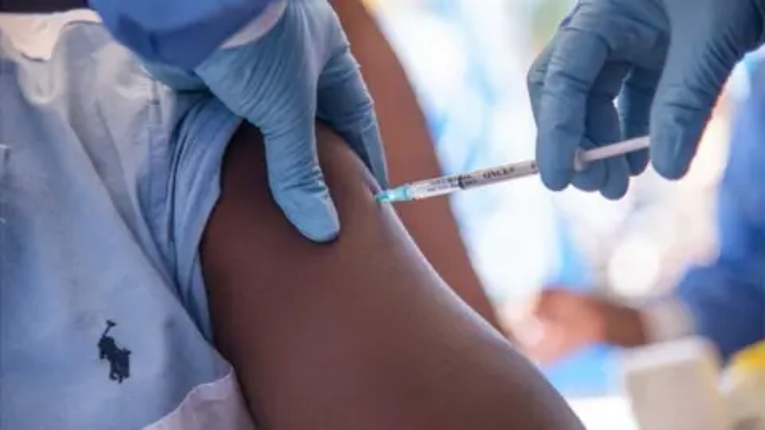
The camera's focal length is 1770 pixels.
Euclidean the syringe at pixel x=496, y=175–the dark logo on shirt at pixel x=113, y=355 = 8.1 inches.
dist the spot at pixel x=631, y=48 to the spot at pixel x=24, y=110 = 11.9 inches.
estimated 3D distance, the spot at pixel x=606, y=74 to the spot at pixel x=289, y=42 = 6.2 inches.
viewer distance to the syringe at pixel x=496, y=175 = 34.2 inches.
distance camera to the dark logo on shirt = 32.4 inches.
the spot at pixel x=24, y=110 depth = 34.7 inches.
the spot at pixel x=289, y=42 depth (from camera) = 33.5 inches.
